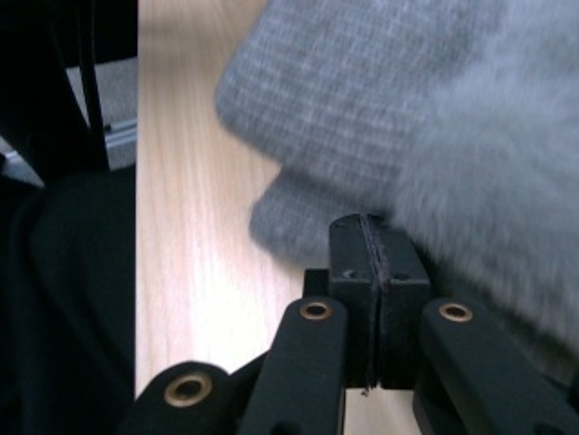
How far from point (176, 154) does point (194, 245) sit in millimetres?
54

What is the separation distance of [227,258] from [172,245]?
2.6 centimetres

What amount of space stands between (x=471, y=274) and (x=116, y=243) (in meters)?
0.230

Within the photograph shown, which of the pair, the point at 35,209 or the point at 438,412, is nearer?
the point at 438,412

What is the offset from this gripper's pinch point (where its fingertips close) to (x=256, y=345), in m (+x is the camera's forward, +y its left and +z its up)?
(0.023, 0.030, -0.037)

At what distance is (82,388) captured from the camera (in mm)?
226

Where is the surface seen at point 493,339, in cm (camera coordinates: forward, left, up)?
(6.0, -3.3, -2.0)

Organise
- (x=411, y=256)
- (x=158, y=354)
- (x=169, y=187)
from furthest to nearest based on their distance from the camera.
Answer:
(x=169, y=187)
(x=158, y=354)
(x=411, y=256)

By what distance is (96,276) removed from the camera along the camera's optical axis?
0.250 metres

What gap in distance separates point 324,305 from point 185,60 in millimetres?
208

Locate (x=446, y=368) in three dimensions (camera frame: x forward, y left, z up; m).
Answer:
(0.059, -0.024, -0.023)

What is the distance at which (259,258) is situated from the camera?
152mm

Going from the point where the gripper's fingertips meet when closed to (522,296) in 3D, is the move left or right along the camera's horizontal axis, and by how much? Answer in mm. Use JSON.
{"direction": "right", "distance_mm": 28}

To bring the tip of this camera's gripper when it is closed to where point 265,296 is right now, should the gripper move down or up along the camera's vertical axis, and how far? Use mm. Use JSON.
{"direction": "down", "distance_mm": 22}

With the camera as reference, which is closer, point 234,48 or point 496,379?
point 496,379

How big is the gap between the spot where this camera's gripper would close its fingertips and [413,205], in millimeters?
28

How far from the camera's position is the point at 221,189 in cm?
17.5

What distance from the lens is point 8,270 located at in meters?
0.255

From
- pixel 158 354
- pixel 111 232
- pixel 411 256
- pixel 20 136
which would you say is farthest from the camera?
pixel 20 136

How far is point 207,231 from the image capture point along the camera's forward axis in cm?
16.5

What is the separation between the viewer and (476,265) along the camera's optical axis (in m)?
0.077

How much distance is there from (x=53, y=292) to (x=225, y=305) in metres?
0.157

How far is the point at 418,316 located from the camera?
0.073 metres

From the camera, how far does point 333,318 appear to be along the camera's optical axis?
0.067 m

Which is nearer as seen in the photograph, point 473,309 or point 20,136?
point 473,309

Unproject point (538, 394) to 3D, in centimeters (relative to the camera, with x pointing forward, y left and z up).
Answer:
(4.9, -3.3, -2.3)

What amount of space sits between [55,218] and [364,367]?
0.258 meters
